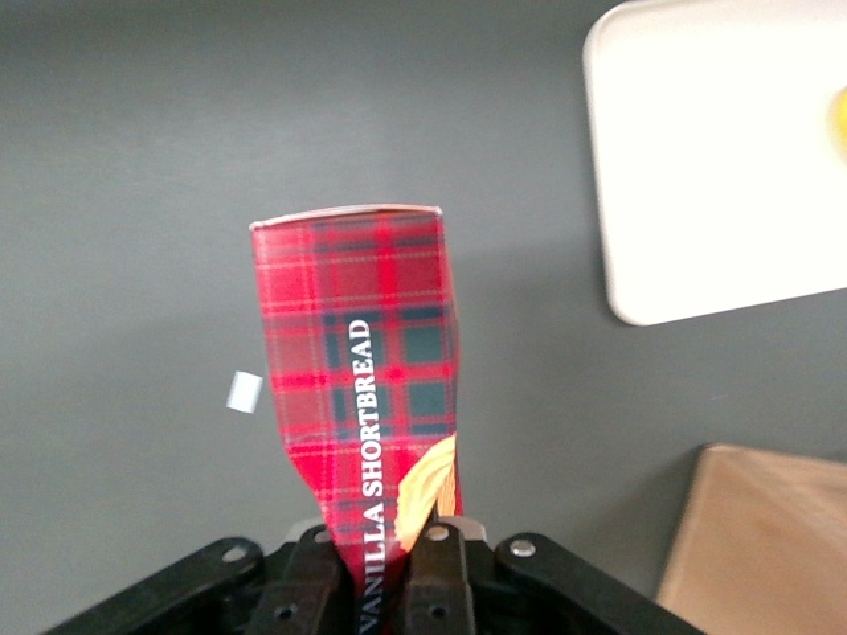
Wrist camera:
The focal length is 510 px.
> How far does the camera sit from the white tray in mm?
approx. 445 mm
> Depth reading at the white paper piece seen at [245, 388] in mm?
approx. 466 mm
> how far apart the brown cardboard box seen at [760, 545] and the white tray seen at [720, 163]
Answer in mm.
approx. 325 mm
